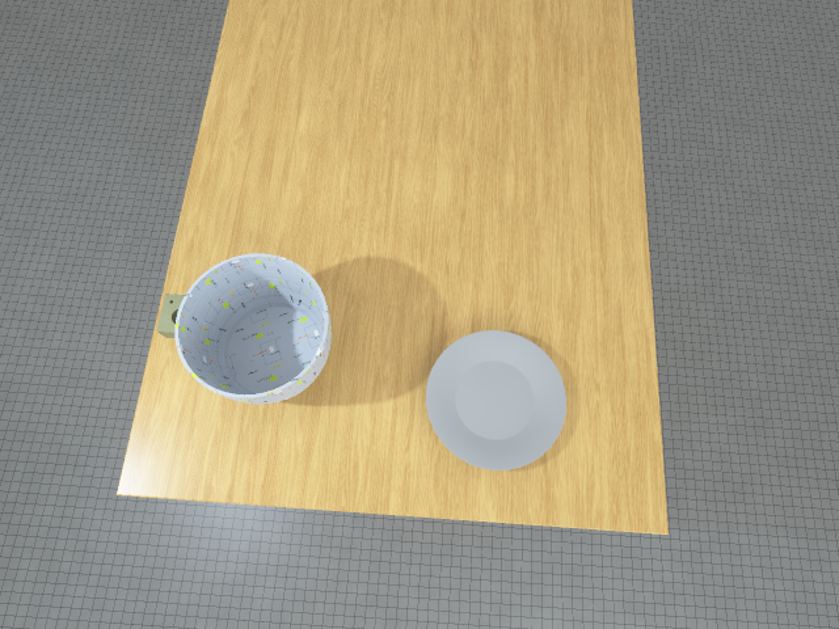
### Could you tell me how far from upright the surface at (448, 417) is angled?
70 deg

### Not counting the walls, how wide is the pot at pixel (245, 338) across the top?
0.20 m

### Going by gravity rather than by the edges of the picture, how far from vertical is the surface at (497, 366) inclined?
88 deg

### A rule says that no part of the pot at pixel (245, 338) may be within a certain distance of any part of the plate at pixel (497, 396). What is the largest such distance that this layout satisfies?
0.16 m

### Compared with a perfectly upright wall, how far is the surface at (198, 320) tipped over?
6 deg

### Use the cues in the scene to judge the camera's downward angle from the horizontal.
71 deg

